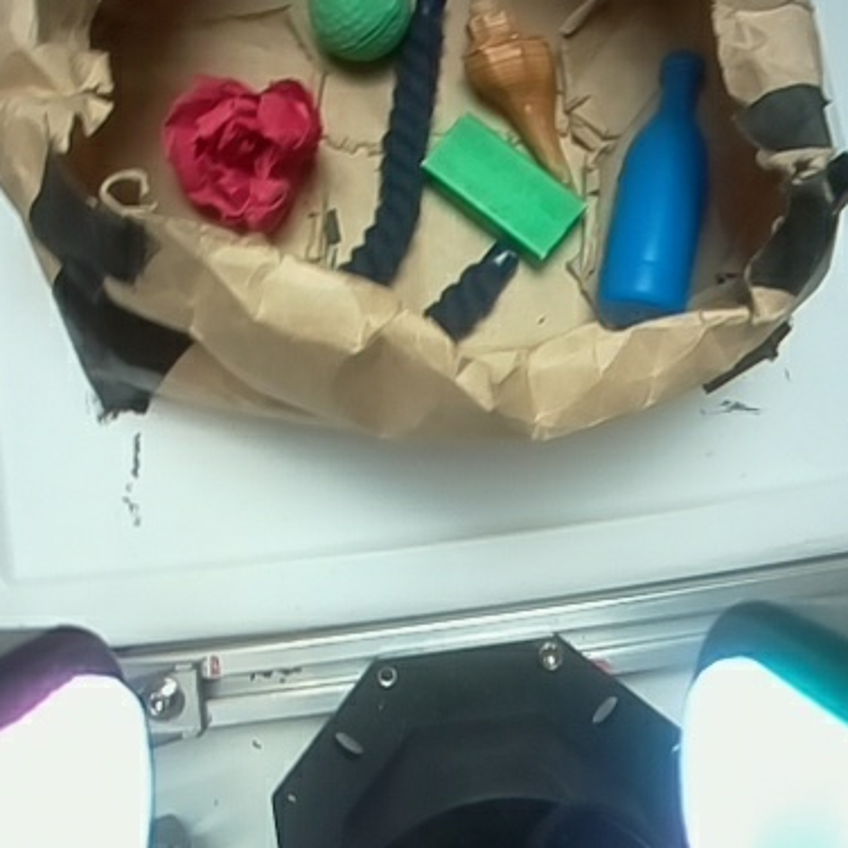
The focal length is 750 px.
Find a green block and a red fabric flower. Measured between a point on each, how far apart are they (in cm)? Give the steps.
Green block: pixel (501, 183), depth ≈ 28.9 cm
Red fabric flower: pixel (240, 145), depth ≈ 27.0 cm
Difference in the image plane ≈ 9.9 cm
Depth difference = 28.9 − 27.0 = 1.9 cm
Distance = √(difference in the image plane² + depth difference²) = √(9.9² + 1.9²) = 10.1 cm
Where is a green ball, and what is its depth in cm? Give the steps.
Location: (361, 5)
Edge pixels: (310, 6), (413, 6)
Apparent span = 413 − 310 = 103 px
True span ≈ 4.0 cm
Distance = focal length × true span / apparent span = 750 × 4.0 / 103 = 29.1 cm
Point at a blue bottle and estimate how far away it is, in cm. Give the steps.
Location: (655, 208)
Edge pixels: (618, 181), (704, 197)
Apparent span = √((704 − 618)² + (197 − 181)²) = 87 px
True span ≈ 3.3 cm
Distance = focal length × true span / apparent span = 750 × 3.3 / 87 = 28.4 cm
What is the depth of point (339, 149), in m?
0.307
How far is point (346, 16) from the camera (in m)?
0.279
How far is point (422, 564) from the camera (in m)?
0.295
